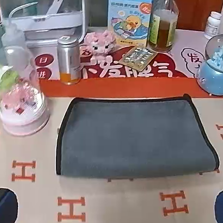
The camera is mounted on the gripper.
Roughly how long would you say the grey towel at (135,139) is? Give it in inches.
11.7 in
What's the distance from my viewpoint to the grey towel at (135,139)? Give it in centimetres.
45.4 cm
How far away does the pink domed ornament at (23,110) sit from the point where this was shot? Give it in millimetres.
440 mm
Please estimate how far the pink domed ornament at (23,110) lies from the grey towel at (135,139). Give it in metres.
0.225 m
